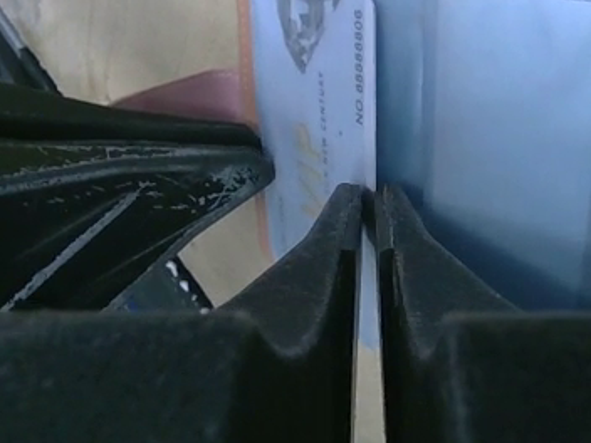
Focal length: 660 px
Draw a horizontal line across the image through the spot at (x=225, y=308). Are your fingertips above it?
Yep.
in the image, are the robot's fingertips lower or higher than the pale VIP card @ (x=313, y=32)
Lower.
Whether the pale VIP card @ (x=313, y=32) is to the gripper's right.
nope
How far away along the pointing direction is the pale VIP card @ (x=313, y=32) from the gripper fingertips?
About 3.3 centimeters.
